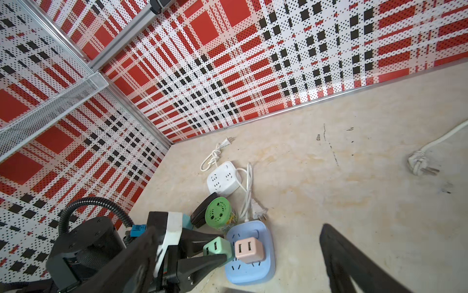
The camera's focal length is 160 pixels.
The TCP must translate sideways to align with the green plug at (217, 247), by 3 cm to the left.
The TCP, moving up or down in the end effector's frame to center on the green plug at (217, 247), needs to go 19 cm down.
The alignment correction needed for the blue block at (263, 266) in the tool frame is 5 cm to the right and 23 cm down.
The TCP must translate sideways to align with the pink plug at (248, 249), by 2 cm to the right.
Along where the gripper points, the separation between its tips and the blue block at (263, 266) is 10 cm.
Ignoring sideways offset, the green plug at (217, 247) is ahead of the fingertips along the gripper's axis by 11 cm.
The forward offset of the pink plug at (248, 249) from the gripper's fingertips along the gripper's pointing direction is 11 cm.
